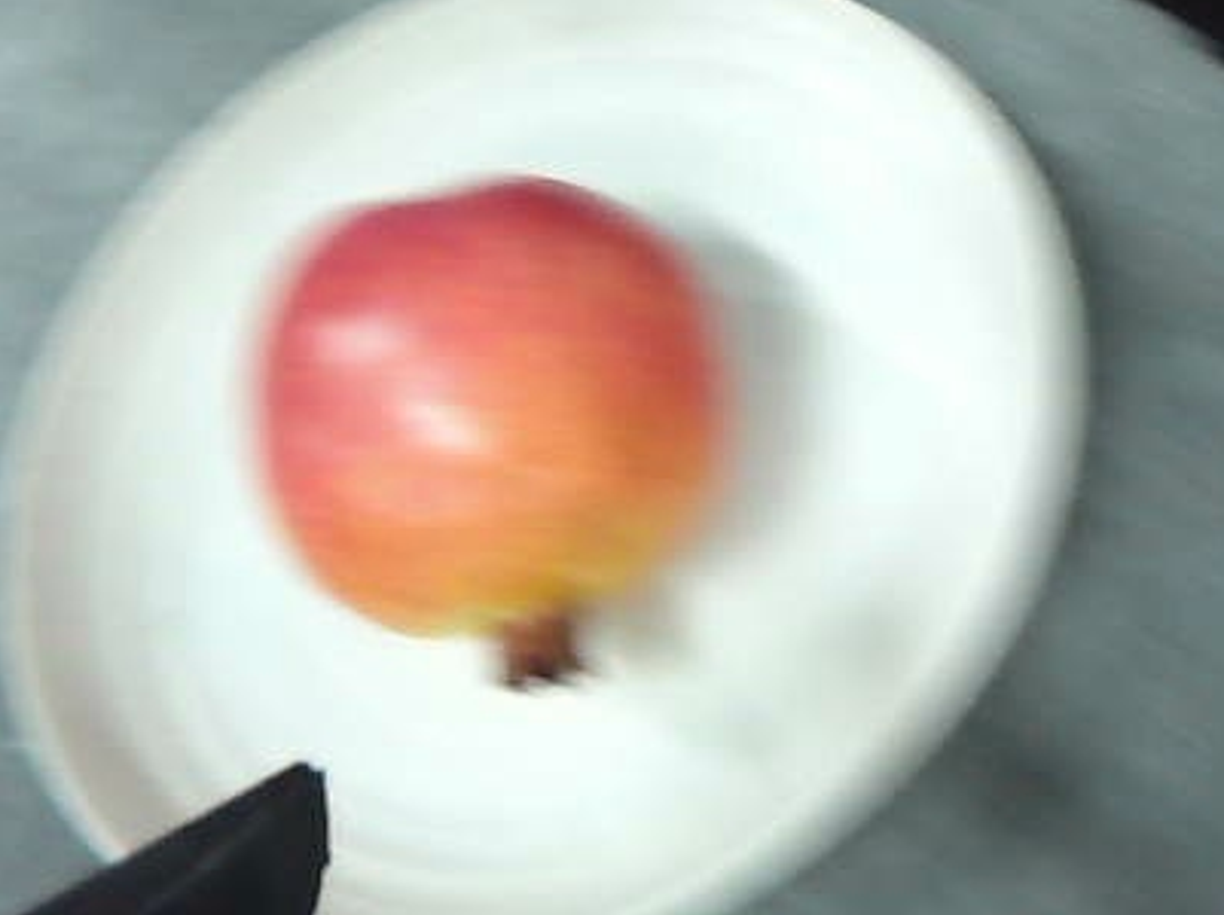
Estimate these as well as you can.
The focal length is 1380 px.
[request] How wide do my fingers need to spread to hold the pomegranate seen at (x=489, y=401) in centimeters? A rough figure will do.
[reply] My estimate is 7 cm.
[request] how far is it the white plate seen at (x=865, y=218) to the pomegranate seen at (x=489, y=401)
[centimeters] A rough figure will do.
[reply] Approximately 10 cm.
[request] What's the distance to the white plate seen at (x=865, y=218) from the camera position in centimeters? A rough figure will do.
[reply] The white plate seen at (x=865, y=218) sits about 27 cm away.
